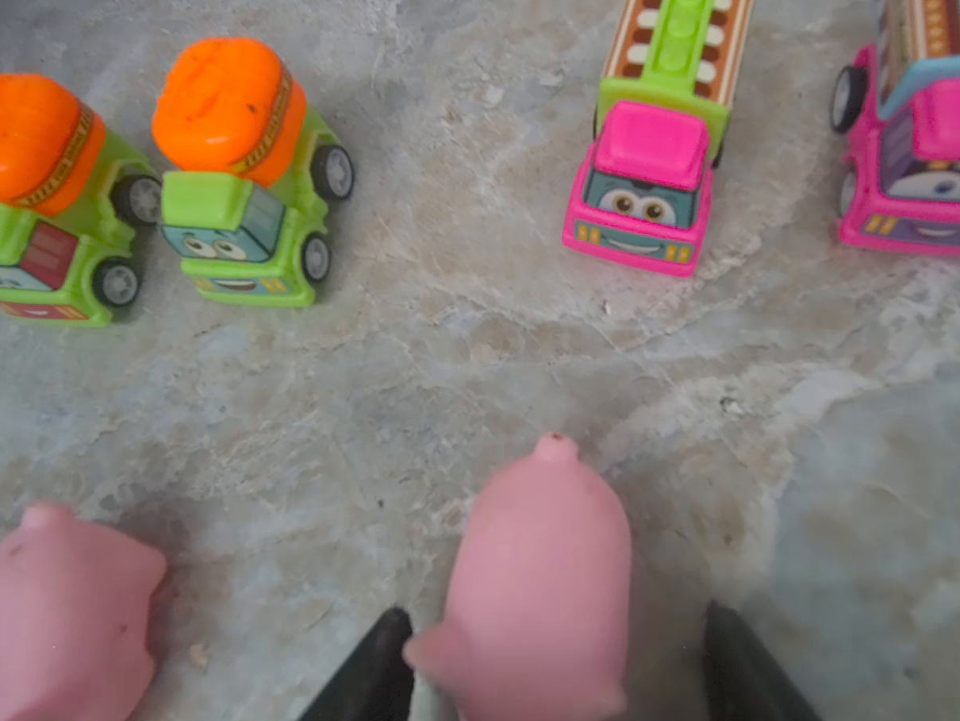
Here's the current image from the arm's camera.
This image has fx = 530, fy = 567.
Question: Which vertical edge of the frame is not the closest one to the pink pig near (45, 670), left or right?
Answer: right

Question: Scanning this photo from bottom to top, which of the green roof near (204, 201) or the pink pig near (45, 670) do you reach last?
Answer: the green roof

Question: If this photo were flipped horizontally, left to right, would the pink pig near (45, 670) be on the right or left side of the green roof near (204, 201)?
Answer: right

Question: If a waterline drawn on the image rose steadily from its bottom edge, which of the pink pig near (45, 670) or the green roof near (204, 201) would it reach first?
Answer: the pink pig

